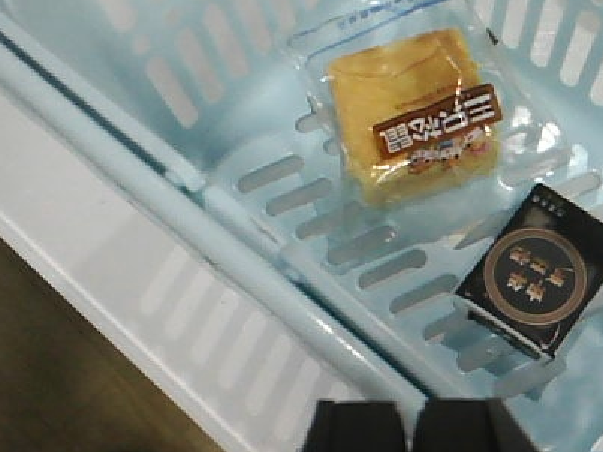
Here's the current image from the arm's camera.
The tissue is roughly 5.3 centimeters across.
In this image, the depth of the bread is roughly 35.7 centimeters.
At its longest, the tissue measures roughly 7.4 centimeters.
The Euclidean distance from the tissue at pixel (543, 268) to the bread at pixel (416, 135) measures 8.9 centimeters.
